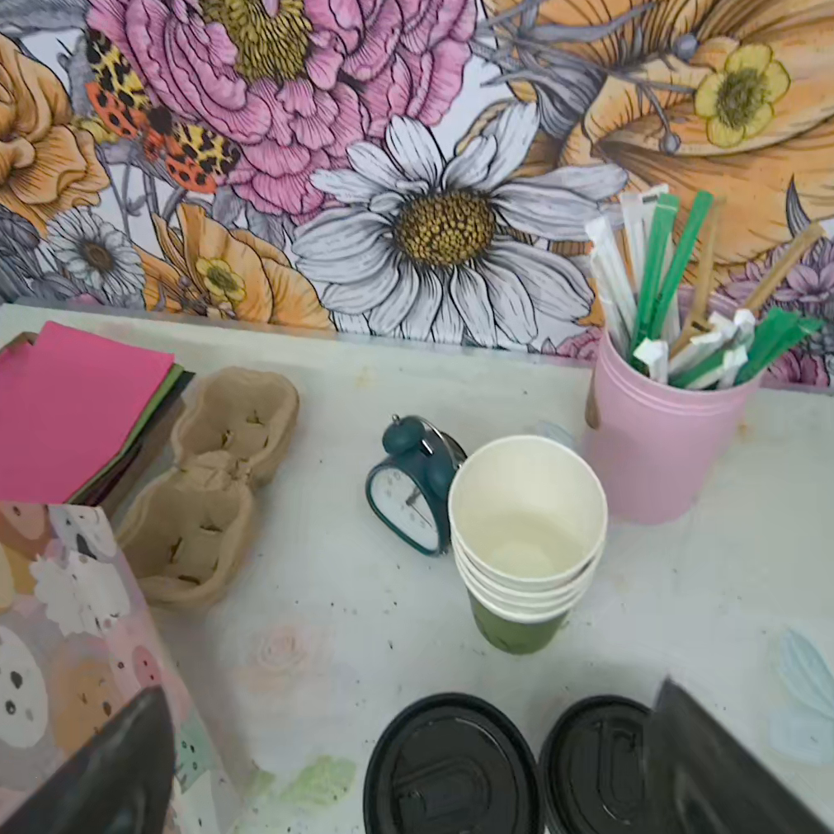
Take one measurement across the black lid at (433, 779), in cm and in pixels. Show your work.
Real size ≈ 8.3 cm
Opposite edges: (365, 779), (536, 779)
Apparent size = 536 - 365 = 171 px
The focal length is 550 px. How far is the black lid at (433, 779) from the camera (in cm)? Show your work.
Distance from the camera = focal length · real size / apparent size = 550 · 8.3 / 171 = 26.7 cm
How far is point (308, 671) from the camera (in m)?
0.419
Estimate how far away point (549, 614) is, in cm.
32.2
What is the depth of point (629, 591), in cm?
43.4
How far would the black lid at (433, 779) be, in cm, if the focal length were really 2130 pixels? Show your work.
Distance from the camera = focal length · real size / apparent size = 2130 · 8.3 / 171 = 103.4 cm
